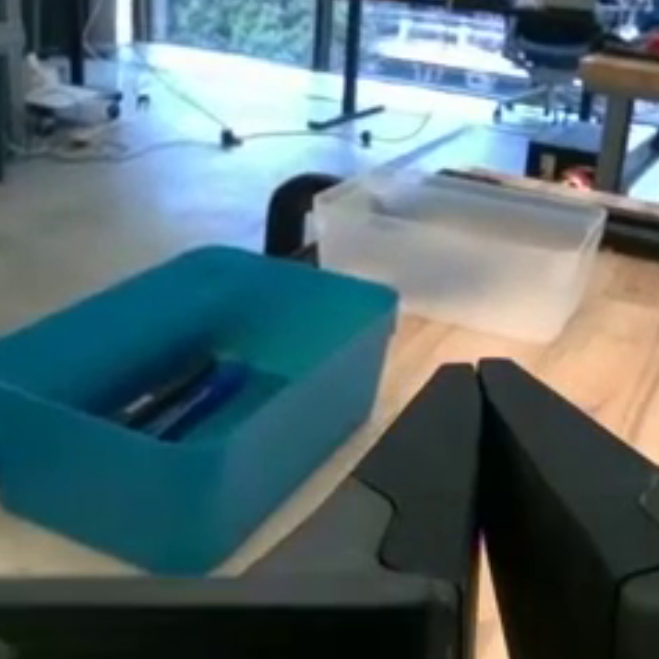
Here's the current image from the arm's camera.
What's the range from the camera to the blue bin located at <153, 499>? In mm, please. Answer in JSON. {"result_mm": 322}
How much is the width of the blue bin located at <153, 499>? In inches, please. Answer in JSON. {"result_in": 7.6}
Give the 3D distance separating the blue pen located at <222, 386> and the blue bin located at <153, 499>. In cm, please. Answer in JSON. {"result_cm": 16.3}
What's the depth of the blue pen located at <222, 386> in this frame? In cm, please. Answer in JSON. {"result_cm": 48.5}
